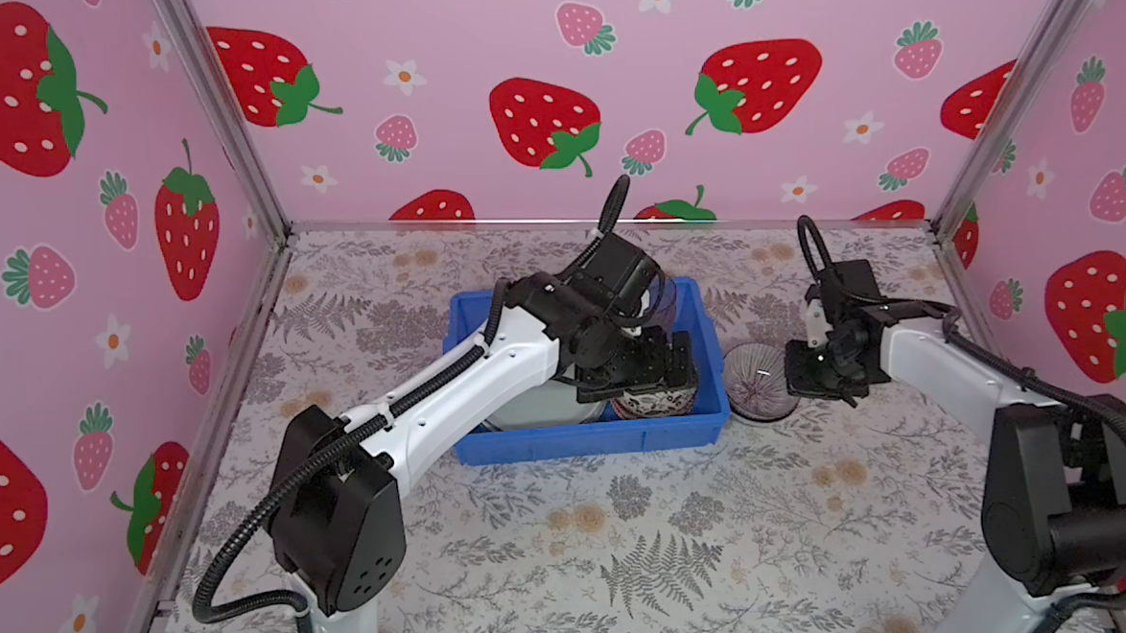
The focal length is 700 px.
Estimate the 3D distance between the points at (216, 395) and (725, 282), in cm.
82.5
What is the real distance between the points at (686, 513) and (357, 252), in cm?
70.0
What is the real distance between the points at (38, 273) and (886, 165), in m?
1.19
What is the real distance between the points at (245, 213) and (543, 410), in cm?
63.6
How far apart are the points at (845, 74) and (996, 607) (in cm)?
77.2
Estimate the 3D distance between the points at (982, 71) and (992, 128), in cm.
10.3
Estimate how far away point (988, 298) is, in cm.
116.4
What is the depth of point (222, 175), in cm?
111.7
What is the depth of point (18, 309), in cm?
69.8
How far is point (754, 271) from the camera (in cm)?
117.9
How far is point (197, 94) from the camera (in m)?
1.02
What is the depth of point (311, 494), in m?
0.50
